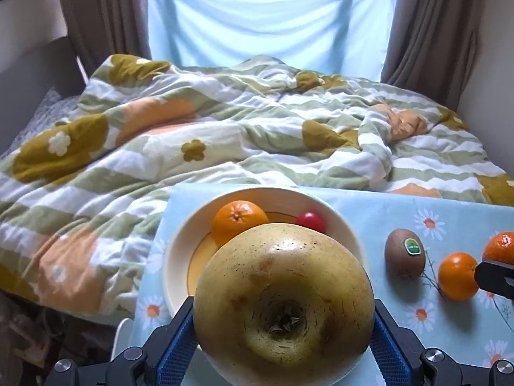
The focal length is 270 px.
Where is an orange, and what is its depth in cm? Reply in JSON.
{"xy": [237, 216], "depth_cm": 24.9}
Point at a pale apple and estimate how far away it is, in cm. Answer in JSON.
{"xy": [285, 306], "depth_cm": 8.7}
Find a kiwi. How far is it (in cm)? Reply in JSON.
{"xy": [405, 253], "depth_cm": 26.2}
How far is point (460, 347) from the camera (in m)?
0.230
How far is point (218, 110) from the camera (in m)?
0.777
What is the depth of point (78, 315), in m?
0.483
